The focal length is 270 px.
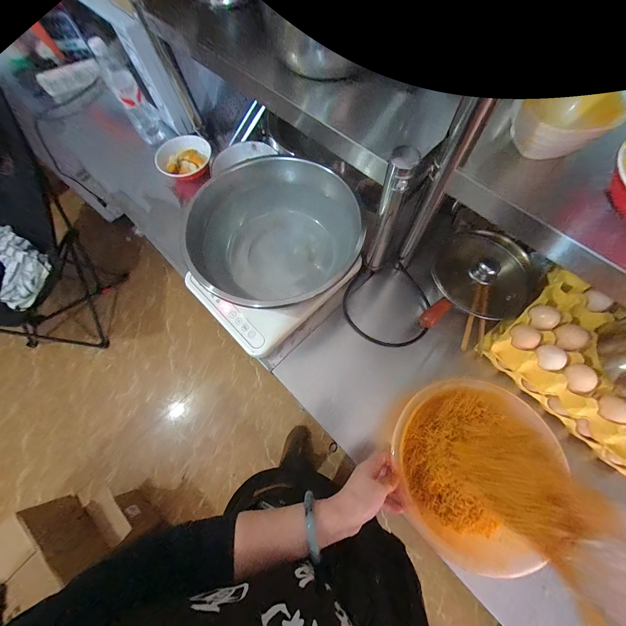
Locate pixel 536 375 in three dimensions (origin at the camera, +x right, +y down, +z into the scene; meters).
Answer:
(0.366, 0.102, 0.440)

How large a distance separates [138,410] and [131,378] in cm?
19.5

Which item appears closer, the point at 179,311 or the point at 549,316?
the point at 549,316

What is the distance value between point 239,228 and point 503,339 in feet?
1.71

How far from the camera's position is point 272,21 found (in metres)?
0.39

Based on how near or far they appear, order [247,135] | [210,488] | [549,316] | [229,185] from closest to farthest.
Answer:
[549,316] → [229,185] → [247,135] → [210,488]

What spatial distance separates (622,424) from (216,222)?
2.400 ft

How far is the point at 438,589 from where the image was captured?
3.132 ft

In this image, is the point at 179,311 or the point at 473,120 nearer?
the point at 473,120

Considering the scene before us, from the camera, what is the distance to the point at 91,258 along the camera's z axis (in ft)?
4.25

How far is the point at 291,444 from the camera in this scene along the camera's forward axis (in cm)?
107.3

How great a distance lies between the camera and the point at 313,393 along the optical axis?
0.82 meters

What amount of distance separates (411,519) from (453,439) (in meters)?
0.13

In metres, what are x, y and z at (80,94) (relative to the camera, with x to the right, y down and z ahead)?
(-0.790, -0.743, 0.912)

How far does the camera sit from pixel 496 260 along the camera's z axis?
1.743ft

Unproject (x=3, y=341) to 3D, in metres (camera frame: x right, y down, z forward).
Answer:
(-1.376, 0.125, 1.193)

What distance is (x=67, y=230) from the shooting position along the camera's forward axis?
1.15 meters

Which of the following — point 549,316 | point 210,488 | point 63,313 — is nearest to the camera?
point 549,316

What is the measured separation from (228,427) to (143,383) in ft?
1.41

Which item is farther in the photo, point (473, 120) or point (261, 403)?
point (261, 403)

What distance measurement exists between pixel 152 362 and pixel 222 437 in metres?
0.51

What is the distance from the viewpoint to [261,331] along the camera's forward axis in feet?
1.69

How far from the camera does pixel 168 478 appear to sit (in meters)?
1.09
